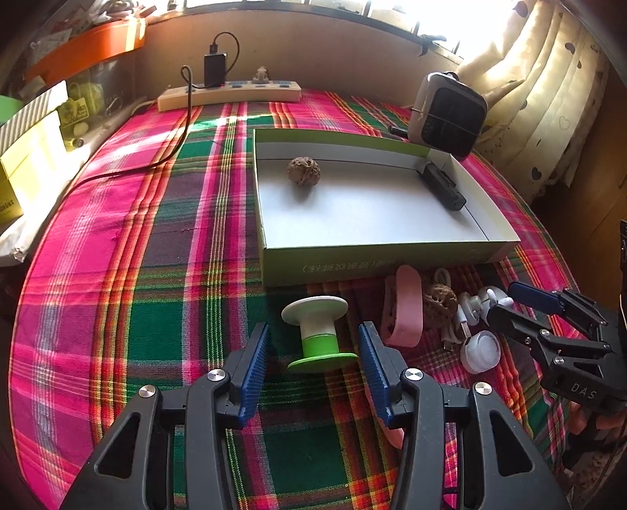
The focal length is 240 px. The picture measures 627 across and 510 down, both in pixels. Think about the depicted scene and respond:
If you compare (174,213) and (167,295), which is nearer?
(167,295)

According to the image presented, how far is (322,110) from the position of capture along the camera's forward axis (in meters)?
0.34

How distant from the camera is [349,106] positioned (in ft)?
1.27

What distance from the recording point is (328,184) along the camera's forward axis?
0.21m

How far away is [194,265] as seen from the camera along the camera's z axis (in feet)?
0.47

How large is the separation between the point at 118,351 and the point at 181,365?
0.145 feet

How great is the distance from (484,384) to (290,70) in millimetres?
613

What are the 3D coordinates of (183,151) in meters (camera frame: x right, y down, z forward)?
(-0.142, -0.125, 0.213)

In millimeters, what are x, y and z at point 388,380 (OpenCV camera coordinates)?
(26, 40, 75)

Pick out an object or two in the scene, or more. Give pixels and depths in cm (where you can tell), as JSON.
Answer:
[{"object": "pink case", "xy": [406, 310], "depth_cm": 12.4}, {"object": "shallow green box", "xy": [270, 235]}, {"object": "black battery", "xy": [443, 186], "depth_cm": 22.3}, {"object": "small grey heater", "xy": [449, 116], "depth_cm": 25.8}, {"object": "walnut", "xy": [304, 171], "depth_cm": 18.1}, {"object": "charger", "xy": [215, 69], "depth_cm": 27.8}]

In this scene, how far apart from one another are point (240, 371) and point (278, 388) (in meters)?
0.04

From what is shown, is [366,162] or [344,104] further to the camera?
[344,104]

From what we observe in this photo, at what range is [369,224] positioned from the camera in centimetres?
18.7

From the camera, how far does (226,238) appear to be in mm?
158

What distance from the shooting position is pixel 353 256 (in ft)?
0.42

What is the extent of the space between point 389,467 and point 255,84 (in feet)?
1.67

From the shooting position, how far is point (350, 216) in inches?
7.39
